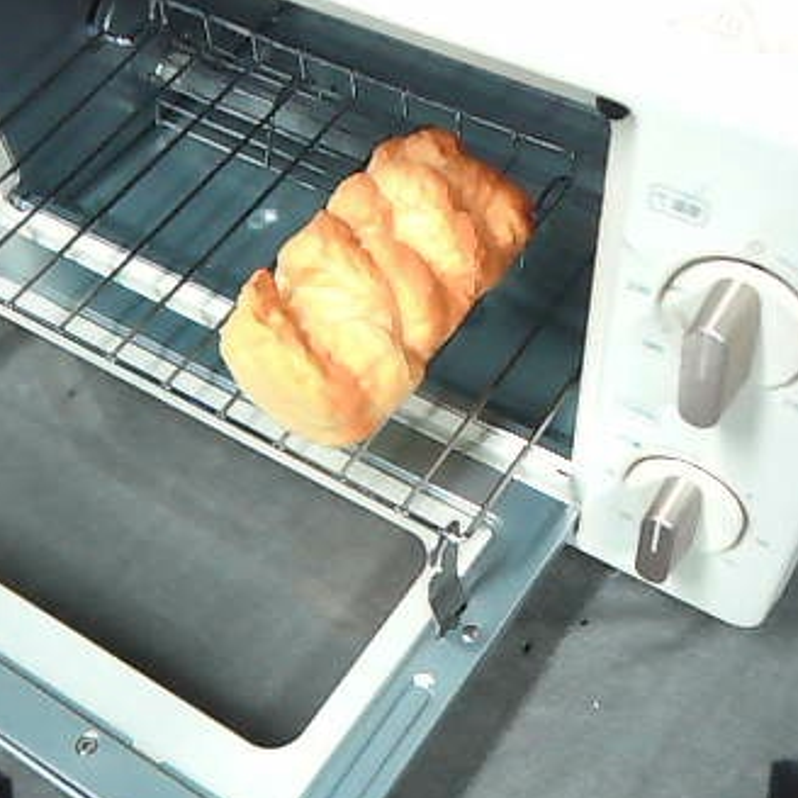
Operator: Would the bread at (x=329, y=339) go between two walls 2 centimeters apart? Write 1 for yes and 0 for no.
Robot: 0
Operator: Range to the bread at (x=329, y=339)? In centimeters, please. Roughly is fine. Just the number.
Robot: 31
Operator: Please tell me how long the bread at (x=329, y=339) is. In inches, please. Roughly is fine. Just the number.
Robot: 4
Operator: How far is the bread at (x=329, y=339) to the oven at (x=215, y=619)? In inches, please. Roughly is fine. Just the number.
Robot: 5
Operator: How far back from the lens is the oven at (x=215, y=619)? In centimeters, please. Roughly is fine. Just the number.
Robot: 40
